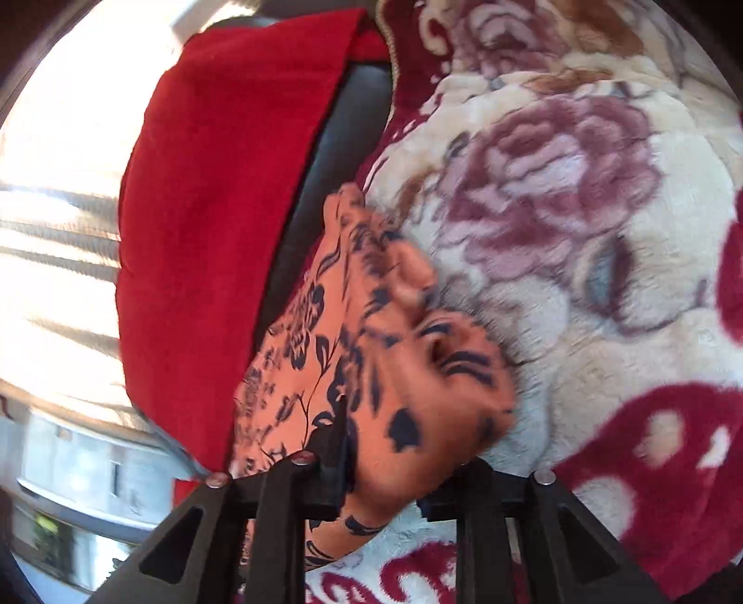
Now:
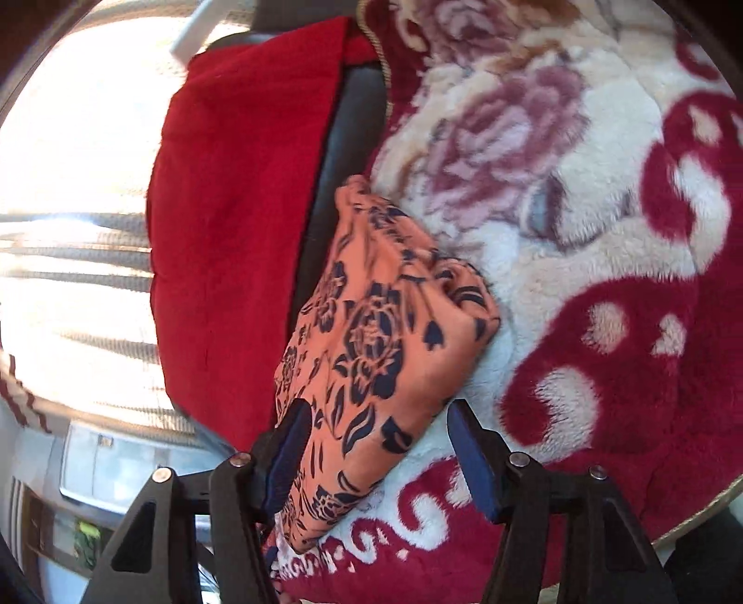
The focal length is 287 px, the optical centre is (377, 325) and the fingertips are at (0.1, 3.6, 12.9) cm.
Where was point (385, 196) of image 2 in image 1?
[381, 213]
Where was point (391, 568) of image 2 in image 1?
out of view
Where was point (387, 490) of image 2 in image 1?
[367, 557]
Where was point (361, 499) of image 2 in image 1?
[333, 561]
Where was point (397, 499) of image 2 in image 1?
[380, 570]
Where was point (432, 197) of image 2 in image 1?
[447, 225]
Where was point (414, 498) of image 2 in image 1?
[401, 574]
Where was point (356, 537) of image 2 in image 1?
[327, 587]
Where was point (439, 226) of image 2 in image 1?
[459, 267]
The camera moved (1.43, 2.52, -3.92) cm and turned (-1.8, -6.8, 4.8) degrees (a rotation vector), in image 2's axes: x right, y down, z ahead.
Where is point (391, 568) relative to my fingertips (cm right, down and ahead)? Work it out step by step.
In image 1: out of view, so can't triangulate
Depth by eye: about 15.3 cm
Right of the camera: about 1.0 cm
Down from the camera: about 17.7 cm
Offset = (right, down, depth) - fingertips = (1.0, 17.7, 15.3) - (0.1, 3.6, 12.9) = (0.9, 14.1, 2.4) cm
Would closing now pinch that exact spot? no
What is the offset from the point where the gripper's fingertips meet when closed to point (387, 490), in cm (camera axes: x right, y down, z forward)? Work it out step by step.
In image 1: (367, 557)
Lens distortion: too large to triangulate
Depth by eye: about 17.2 cm
Right of the camera: about 0.7 cm
Down from the camera: about 11.2 cm
Offset = (right, down, depth) - fingertips = (0.7, 11.2, 17.2) - (0.1, 3.6, 12.9) = (0.6, 7.6, 4.3) cm
Would closing now pinch that exact spot? no
